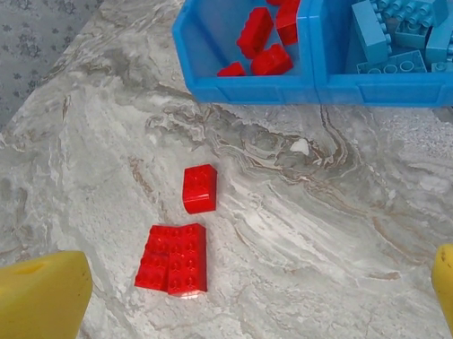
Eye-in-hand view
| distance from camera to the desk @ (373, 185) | 33.0 centimeters |
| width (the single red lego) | 3.7 centimeters |
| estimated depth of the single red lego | 37.0 centimeters |
